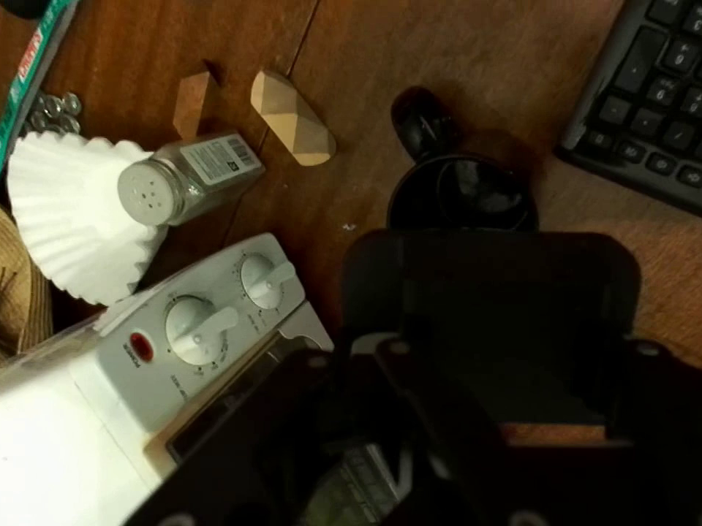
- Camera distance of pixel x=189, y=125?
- Estimated at 40.9 cm.
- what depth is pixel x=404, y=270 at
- Somewhere near 15.2 cm.
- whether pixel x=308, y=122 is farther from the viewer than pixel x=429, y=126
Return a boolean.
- True
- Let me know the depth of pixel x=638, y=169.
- Depth: 30.5 cm.
